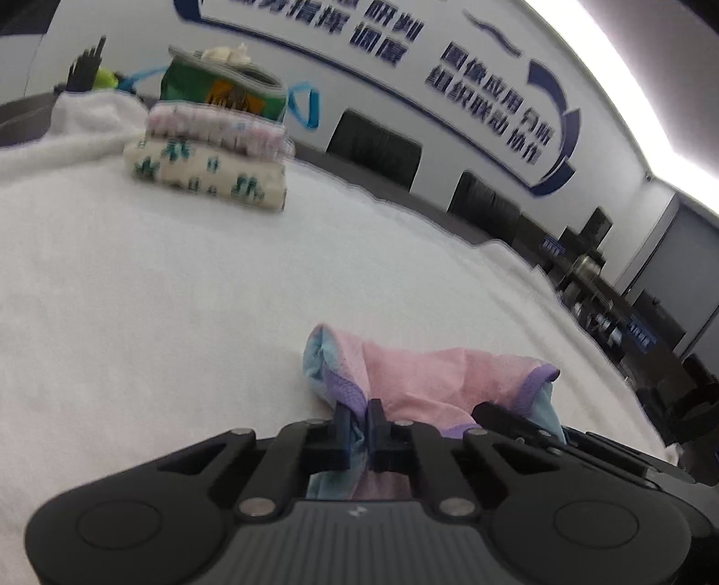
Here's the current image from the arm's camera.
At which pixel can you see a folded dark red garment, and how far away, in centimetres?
I'd need a view that shows the folded dark red garment, and this one doesn't.
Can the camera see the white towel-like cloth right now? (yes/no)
Yes.
